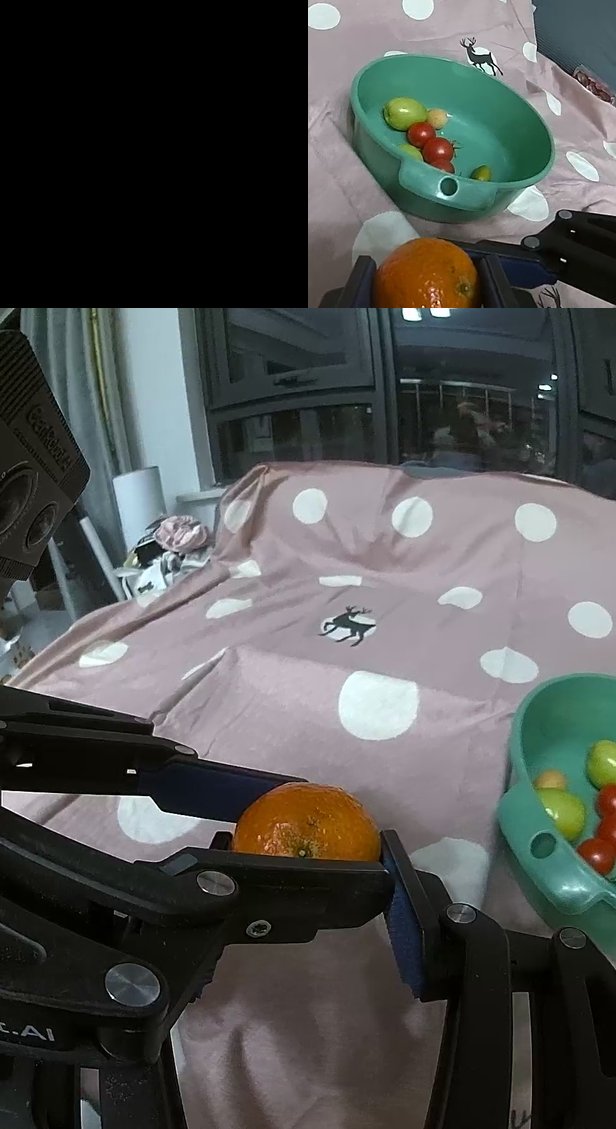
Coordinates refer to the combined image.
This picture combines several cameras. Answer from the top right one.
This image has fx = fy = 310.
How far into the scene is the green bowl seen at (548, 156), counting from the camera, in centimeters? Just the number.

29.4

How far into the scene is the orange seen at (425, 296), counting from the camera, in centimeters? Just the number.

9.3

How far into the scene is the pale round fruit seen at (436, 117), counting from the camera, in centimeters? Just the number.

37.2

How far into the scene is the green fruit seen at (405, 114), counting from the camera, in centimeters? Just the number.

33.9

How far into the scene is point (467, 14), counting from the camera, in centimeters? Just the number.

62.7

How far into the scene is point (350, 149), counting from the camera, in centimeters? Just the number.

26.0

